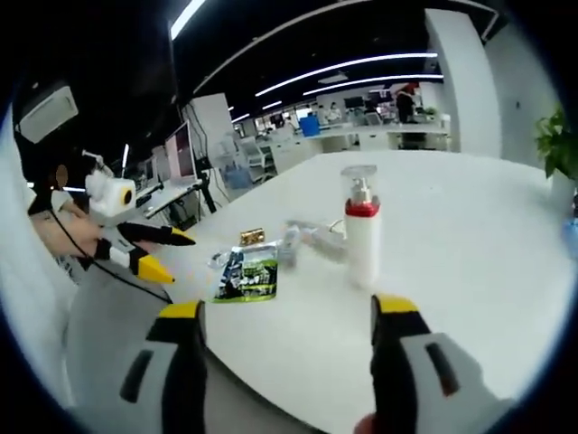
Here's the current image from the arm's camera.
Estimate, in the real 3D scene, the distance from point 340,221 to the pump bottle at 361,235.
16.5 cm
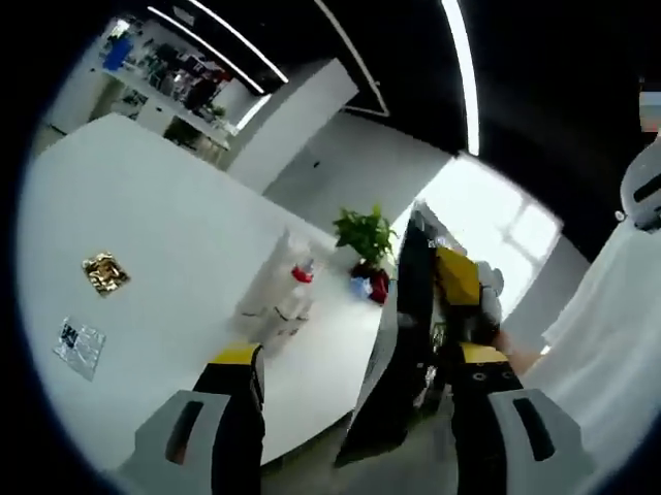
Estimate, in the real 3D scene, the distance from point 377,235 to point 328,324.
67.4 cm
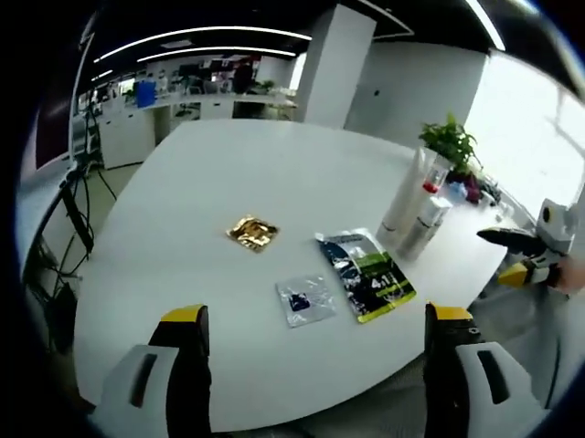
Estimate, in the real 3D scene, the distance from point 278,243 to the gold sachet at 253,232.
4.5 cm
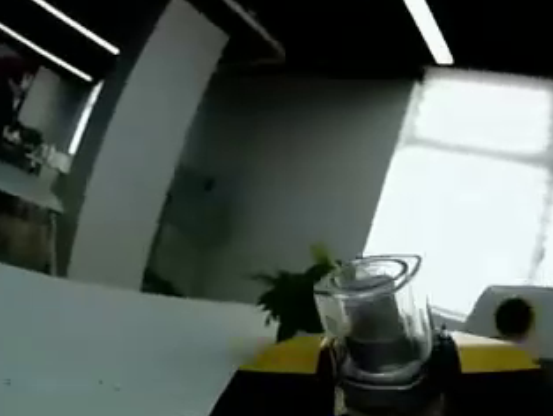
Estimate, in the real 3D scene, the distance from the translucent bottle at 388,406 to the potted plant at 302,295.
100.8 cm
